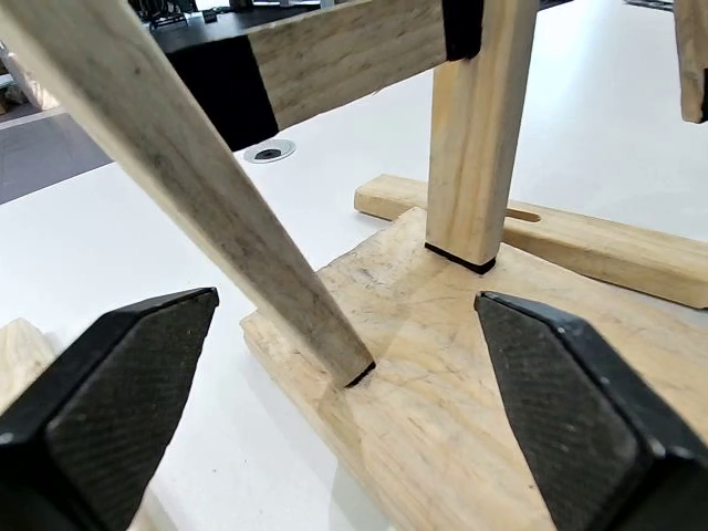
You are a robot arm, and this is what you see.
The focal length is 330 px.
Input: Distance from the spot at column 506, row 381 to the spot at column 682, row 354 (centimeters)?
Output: Approximately 11.3 cm
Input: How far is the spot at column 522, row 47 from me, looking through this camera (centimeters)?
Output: Approximately 12.5 cm
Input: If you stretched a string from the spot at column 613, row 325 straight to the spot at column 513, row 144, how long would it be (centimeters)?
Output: Approximately 9.2 cm
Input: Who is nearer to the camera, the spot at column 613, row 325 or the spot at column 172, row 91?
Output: The spot at column 172, row 91
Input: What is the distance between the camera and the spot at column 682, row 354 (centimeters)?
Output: Approximately 13.6 cm
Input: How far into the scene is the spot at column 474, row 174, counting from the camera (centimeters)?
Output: Approximately 15.6 cm
